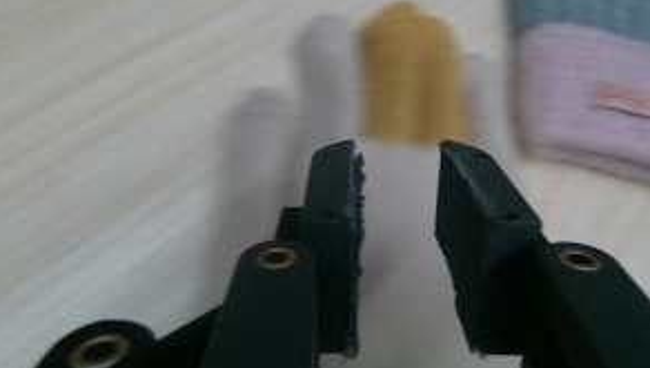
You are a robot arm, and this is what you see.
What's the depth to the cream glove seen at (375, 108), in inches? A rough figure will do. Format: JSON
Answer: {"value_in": 7}
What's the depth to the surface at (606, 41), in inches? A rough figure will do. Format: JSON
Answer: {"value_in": 7}
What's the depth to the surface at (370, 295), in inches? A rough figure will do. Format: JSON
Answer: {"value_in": 6}
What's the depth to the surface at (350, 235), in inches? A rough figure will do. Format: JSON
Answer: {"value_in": 3}
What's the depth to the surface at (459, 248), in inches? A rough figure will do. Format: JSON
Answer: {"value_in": 4}
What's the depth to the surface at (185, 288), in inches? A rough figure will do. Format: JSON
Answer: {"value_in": 6}
